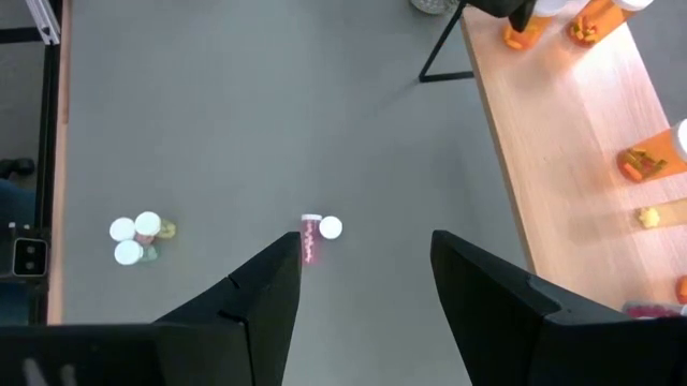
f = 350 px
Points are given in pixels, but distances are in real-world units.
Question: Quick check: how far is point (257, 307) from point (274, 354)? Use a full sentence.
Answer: The real-world distance between point (257, 307) and point (274, 354) is approximately 1.8 cm.

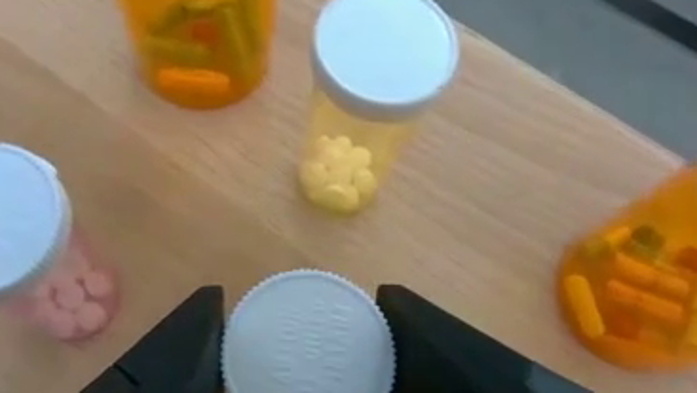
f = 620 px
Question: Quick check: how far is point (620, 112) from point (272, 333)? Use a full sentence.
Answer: The real-world distance between point (620, 112) and point (272, 333) is approximately 142.4 cm.

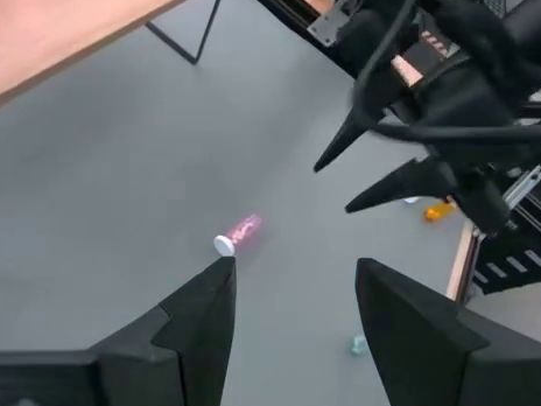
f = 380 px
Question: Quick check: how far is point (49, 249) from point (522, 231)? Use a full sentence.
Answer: The real-world distance between point (49, 249) and point (522, 231) is approximately 77.6 cm.

